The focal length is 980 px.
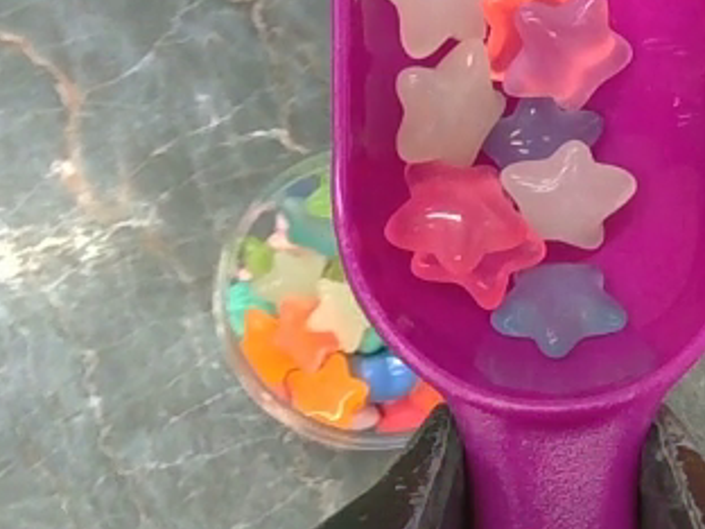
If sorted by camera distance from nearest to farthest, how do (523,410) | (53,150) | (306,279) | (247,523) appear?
(523,410), (306,279), (247,523), (53,150)

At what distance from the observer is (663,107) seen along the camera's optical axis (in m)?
0.149

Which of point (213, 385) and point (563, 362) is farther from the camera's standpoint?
point (213, 385)

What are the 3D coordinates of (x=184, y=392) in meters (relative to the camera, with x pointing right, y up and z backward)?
(-0.049, -0.039, -0.314)

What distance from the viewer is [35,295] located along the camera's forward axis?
12.52 inches

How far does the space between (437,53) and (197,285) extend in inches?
7.11

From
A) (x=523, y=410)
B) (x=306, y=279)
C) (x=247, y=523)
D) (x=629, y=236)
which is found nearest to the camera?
(x=523, y=410)

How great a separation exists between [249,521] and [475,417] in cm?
19.6

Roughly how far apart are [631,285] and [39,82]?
24.0 centimetres

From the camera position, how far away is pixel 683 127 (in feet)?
0.478

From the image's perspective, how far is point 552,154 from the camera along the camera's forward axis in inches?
6.09

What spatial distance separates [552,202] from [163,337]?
18.8 centimetres

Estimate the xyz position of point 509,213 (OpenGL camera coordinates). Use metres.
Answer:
(0.025, 0.008, -0.154)

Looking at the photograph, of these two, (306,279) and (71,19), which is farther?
(71,19)

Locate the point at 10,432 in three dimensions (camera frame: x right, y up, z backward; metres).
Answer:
(-0.096, -0.049, -0.309)

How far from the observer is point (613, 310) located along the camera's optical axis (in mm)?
142

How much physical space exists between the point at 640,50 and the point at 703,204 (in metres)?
0.029

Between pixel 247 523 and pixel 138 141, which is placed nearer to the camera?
pixel 247 523

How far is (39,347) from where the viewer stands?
0.315 meters

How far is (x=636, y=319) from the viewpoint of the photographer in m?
0.138

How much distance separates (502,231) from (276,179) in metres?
0.185

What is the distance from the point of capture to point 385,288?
0.137 m

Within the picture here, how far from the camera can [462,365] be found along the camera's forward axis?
0.129m
